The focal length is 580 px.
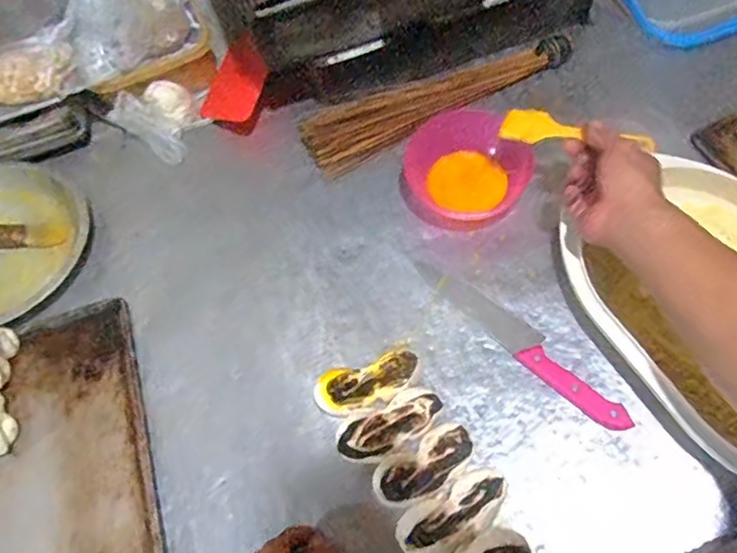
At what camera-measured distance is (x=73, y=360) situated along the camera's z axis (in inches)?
24.17

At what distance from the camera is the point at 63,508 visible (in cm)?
53.1

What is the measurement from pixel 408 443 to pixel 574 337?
0.201m

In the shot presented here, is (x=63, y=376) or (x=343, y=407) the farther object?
(x=63, y=376)

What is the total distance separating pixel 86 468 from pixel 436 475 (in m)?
0.318

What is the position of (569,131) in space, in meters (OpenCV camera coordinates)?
(0.203, -0.146, 0.571)

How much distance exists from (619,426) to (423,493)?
0.634 feet

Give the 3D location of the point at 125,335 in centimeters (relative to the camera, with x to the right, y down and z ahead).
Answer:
(-24.9, 6.0, 62.0)

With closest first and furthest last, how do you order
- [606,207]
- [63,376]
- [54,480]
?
1. [606,207]
2. [54,480]
3. [63,376]

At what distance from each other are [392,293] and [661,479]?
12.27 inches

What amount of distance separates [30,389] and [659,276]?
23.47 inches

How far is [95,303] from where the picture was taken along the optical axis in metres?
0.636

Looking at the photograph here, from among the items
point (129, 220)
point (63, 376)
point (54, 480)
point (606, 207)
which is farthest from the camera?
point (129, 220)

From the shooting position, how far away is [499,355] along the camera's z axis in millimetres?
577

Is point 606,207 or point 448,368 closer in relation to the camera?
point 606,207

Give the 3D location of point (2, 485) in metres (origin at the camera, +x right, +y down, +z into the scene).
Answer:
(-0.326, 0.187, 0.548)

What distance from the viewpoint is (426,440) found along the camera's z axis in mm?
520

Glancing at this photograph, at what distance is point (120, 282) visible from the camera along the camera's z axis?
0.647 m

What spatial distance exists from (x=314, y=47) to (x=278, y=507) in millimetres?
481

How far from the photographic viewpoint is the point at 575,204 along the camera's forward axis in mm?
559

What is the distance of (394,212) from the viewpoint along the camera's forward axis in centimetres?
66.8

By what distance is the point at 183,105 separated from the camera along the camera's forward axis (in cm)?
74.1

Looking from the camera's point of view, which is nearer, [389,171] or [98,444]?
[98,444]
